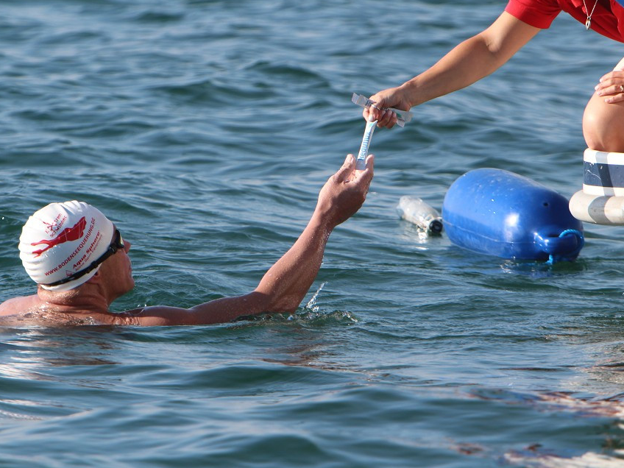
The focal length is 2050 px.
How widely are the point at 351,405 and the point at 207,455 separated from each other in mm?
1129

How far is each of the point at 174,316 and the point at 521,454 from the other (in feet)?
12.6

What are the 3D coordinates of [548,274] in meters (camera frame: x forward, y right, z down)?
(15.50, 1.79, 0.31)

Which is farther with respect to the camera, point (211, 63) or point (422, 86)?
point (211, 63)

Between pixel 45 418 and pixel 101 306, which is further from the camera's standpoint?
pixel 101 306

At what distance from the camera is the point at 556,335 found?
11860 millimetres

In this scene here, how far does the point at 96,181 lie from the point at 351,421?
1108 cm

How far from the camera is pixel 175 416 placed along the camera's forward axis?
893cm

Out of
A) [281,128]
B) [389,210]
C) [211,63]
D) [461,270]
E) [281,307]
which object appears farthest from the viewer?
[211,63]

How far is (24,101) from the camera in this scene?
2561cm

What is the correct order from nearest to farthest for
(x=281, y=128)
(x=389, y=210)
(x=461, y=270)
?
(x=461, y=270) → (x=389, y=210) → (x=281, y=128)

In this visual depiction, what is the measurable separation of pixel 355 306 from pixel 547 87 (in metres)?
16.1

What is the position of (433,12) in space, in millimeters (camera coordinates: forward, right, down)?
(37653, 2237, -4061)

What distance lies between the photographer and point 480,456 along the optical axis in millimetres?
7997

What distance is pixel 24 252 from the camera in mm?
11058

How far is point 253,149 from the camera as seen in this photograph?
74.8ft

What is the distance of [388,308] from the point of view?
13616mm

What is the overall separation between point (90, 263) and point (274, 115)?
14.6 metres

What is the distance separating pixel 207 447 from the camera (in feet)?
27.0

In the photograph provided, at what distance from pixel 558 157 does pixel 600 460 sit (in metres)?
14.8

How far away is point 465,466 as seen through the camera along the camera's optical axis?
7833 millimetres

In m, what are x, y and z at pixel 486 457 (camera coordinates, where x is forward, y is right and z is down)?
(7.98, 0.68, 0.87)

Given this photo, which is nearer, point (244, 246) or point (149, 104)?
point (244, 246)
